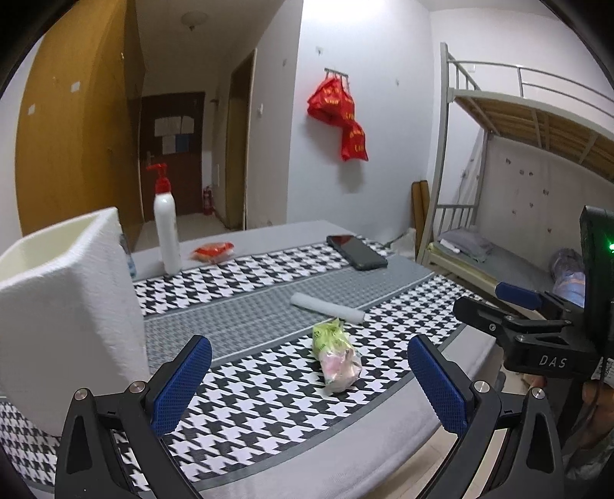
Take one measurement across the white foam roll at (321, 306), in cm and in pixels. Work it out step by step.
Actual size ≈ 10.8 cm
Edge pixels: (290, 297), (364, 319)
Apparent size = √((364 − 290)² + (319 − 297)²) = 77 px
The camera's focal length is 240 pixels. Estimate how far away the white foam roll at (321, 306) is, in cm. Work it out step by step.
Distance = focal length × actual size / apparent size = 240 × 10.8 / 77 = 33.7 cm
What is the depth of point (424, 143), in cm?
195.1
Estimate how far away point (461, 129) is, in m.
1.65
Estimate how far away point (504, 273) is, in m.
1.12
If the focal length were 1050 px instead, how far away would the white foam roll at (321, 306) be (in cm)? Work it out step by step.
Distance = focal length × actual size / apparent size = 1050 × 10.8 / 77 = 147.3 cm
